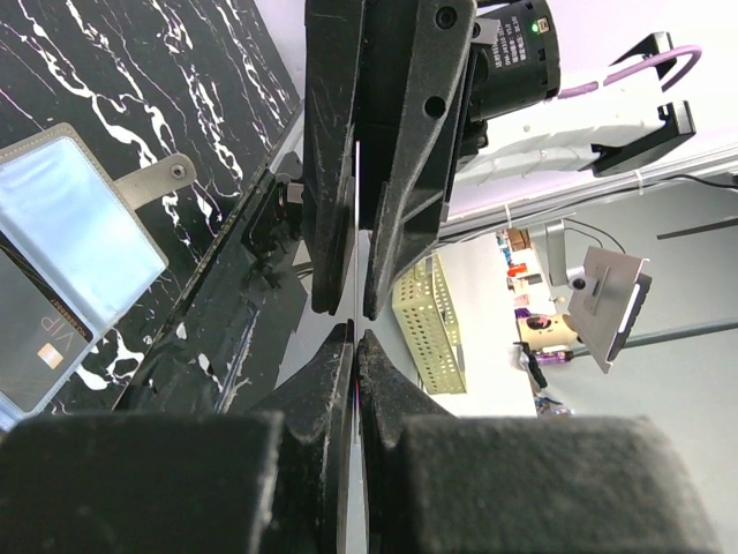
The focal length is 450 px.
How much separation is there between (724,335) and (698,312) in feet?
0.656

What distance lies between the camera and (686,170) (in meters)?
0.669

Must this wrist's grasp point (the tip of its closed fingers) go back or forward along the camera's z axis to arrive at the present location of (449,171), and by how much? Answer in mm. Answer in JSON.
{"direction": "forward", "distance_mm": 46}

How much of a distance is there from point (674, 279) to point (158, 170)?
3.641 metres

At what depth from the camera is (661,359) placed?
9.475 ft

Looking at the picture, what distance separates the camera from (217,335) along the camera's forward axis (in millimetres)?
358

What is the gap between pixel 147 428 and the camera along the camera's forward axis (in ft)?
0.110

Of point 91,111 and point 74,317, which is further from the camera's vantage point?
point 91,111

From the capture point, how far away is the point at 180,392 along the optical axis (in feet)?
1.009

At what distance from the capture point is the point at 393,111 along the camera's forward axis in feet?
0.590

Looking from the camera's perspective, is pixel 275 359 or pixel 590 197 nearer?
pixel 275 359

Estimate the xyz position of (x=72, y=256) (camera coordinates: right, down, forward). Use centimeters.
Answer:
(-15.5, -1.3, 24.0)

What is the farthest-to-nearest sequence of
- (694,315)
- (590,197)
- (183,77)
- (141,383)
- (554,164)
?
(694,315)
(590,197)
(554,164)
(183,77)
(141,383)

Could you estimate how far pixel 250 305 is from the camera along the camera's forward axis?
16.14 inches

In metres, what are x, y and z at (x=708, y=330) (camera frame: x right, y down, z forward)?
(2.259, 0.328, 2.901)

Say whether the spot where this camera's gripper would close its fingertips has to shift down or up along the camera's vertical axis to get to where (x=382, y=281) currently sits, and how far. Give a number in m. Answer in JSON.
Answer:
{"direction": "up", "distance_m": 0.019}

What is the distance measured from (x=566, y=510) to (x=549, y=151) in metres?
0.453

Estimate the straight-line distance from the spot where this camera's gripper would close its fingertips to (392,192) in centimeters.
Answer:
5.1

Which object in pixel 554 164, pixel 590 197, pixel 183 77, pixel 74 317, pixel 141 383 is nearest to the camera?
pixel 74 317

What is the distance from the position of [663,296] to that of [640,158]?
324.0cm

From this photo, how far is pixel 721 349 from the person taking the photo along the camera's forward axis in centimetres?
284.5

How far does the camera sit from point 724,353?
9.252 ft

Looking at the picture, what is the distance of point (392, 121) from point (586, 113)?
254mm

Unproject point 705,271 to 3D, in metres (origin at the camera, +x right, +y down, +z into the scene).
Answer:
(2.382, -0.058, 3.089)

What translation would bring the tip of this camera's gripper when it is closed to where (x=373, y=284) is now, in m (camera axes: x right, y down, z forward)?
(0.006, -0.017, -0.001)

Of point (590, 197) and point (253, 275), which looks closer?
point (253, 275)

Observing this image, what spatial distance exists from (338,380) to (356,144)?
11.6cm
